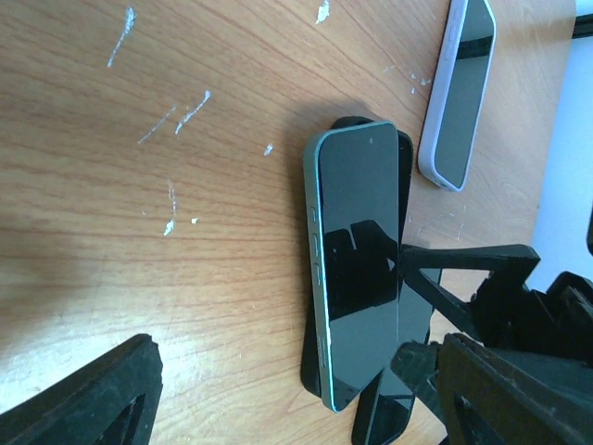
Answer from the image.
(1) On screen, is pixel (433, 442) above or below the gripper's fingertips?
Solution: below
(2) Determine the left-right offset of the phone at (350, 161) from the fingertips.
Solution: right: 2.4 cm
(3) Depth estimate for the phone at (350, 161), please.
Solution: 16.6 cm
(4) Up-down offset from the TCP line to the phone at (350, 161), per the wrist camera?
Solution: up: 2.8 cm
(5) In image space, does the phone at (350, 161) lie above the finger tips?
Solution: yes
